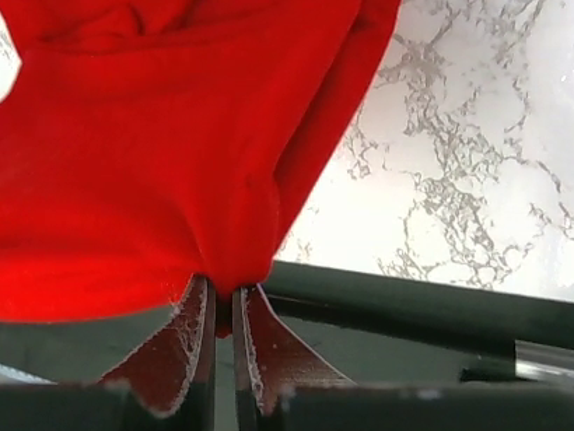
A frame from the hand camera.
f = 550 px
Of pixel column 398, row 93 and pixel column 277, row 291, the more distant from the viewpoint is pixel column 277, row 291.
From where the picture was taken, pixel column 535, row 170 is about 0.266 m away.
The camera sees pixel column 371, row 361 at a depth of 0.335 m.
The scene depth at pixel column 430, row 340 is 0.318 m.
The z-distance from the camera to pixel column 413, row 276 is 0.308 m.
Measured from the camera, pixel column 254, row 349 is 0.091 m away.
